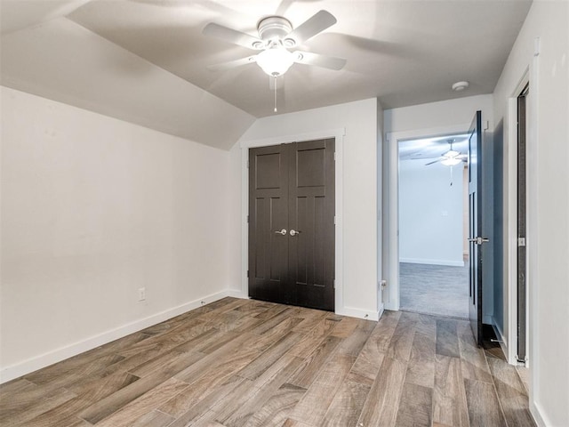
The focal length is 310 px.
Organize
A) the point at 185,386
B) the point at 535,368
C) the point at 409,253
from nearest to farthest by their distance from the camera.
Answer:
the point at 535,368, the point at 185,386, the point at 409,253

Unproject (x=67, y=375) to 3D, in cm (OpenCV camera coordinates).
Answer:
(-155, 116, 220)

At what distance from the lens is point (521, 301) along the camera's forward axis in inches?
92.9

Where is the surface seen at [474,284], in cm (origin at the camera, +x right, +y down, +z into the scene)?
(178, 66, 289)

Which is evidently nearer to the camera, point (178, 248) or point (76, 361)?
point (76, 361)

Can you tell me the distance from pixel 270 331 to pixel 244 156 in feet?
7.56

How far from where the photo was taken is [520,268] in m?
2.36

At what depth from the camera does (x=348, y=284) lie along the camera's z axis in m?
3.52

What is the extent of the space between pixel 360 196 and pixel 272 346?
71.7 inches

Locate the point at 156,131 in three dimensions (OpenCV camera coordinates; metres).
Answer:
(-1.36, -0.87, 3.25)

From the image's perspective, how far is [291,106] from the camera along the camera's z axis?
3.65 metres

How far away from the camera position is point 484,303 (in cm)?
332

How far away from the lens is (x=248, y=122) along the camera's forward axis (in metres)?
4.08

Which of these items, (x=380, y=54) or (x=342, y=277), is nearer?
(x=380, y=54)

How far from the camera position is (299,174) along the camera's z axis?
380 cm

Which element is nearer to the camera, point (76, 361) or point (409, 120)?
point (76, 361)

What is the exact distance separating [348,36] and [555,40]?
1.18 meters

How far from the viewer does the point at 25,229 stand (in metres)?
2.22

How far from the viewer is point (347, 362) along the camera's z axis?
94.3 inches

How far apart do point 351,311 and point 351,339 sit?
65 centimetres

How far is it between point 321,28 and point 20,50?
193cm

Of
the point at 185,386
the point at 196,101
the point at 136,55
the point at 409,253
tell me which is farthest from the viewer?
the point at 409,253

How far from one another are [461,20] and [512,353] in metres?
2.41
